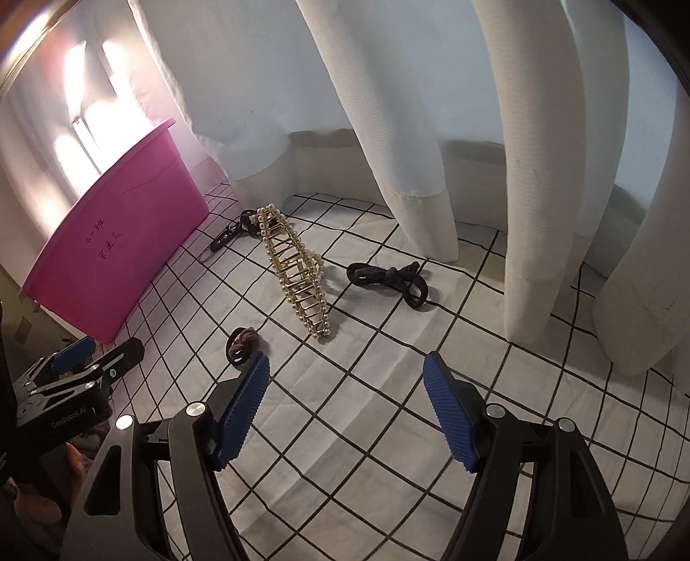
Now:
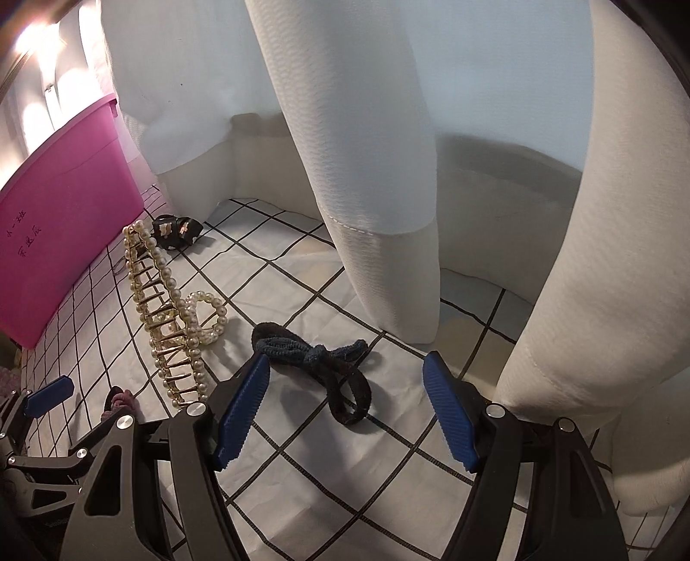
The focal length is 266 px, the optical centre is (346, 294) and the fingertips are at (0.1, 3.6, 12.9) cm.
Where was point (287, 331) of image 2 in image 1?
[369, 265]
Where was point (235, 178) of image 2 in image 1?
[296, 179]
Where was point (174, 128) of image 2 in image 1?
[250, 144]
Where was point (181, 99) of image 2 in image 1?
[252, 123]
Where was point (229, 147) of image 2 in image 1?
[290, 156]
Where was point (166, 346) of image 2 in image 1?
[293, 281]
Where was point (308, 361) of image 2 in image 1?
[388, 275]
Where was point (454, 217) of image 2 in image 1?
[458, 188]
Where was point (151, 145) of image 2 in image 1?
[230, 158]
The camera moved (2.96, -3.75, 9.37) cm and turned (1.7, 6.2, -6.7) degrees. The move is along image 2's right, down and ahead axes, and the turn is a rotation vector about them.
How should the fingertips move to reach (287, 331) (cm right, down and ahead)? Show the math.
Same point in image 1: (369, 265)
Lens distortion: small
Corrected for the turn = (369, 265) rotated by (-1.7, -6.2, 6.7) degrees = (343, 274)
Shift in y = 274 - 331 = -57 px
Pixels from centre = 274 - 294 = -20 px
Depth = (focal length · move down - pixels from centre · move ahead) / shift = (266 · (-3.75) - (-20) · 9.37) / (-57) = (-997.5 - (-187.4)) / (-57) = -810.1 / (-57) = 14.2 cm
Right of the camera = (x - centre x) · depth / focal length = (287 - 346) · 14.2 / 266 = -3.1 cm
Down from the camera = (y - centre y) · depth / focal length = (331 - 294) · 14.2 / 266 = 2.0 cm
From the fingertips = (right, down, depth) - fingertips = (-3.1, 2.0, 14.2) - (0.1, 3.6, 12.9) = (-3.2, -1.6, 1.3) cm
Between the fingers? no
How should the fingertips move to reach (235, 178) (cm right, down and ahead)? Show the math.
Same point in image 1: (296, 179)
Lens distortion: too large to triangulate
Depth ≈ 24.1 cm
Right of the camera ≈ -11.6 cm
Down from the camera ≈ -12.1 cm
From the fingertips = (right, down, depth) - fingertips = (-11.6, -12.1, 24.1) - (0.1, 3.6, 12.9) = (-11.7, -15.7, 11.2) cm
Between the fingers? no
